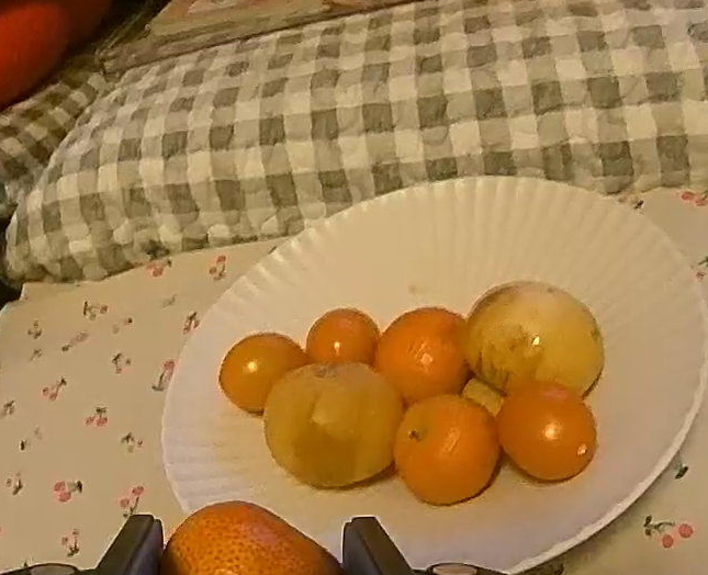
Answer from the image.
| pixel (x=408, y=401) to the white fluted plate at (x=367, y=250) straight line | 96mm. |
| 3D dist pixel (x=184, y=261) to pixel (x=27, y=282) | 126mm. |
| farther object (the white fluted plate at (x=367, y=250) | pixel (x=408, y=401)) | The white fluted plate at (x=367, y=250). |
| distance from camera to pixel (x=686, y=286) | 287mm. |
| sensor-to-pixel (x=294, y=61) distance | 482mm. |
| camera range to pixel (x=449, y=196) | 377mm. |
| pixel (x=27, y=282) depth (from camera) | 513mm. |
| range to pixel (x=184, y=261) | 469mm. |
